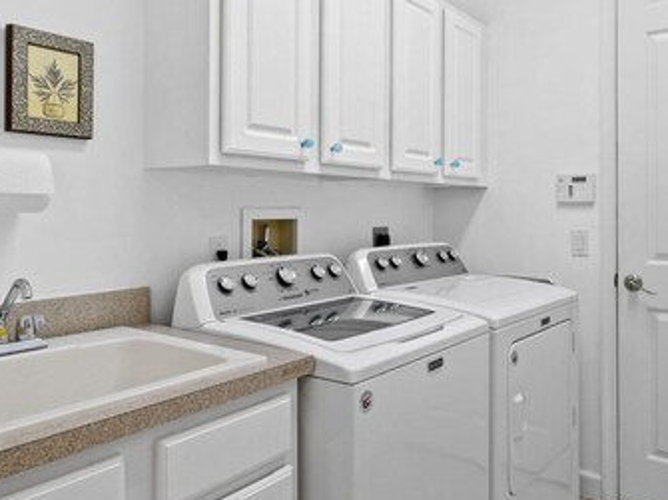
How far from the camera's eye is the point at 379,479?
154 cm

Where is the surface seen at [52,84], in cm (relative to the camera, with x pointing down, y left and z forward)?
(-43, 72, 167)

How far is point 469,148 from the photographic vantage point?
2814 millimetres

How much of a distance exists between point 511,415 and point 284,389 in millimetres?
873

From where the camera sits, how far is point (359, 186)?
270cm

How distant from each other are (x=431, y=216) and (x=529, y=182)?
0.56 m

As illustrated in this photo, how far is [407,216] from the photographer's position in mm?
3028

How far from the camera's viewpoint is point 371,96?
7.35ft

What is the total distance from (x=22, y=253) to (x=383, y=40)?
138 cm

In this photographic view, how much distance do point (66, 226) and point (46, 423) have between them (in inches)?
30.4

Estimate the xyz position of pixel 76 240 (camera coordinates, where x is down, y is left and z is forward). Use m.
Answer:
(-0.03, 0.68, 1.75)

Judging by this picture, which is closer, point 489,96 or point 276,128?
point 276,128

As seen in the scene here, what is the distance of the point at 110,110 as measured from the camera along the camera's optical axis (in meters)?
1.82

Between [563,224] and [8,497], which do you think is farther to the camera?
[563,224]

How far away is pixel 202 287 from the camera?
1.85 metres

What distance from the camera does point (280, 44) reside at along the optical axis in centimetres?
187

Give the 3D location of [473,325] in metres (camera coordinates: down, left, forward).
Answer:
(0.22, -0.42, 1.89)

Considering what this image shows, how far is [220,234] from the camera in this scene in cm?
212

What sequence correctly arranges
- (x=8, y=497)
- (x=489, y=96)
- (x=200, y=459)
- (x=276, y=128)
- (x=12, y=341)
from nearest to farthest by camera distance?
(x=8, y=497) → (x=200, y=459) → (x=12, y=341) → (x=276, y=128) → (x=489, y=96)

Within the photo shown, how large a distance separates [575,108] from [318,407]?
185cm

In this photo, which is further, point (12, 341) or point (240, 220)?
point (240, 220)

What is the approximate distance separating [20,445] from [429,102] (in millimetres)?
1978

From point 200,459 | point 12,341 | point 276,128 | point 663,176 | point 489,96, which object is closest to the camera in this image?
point 200,459
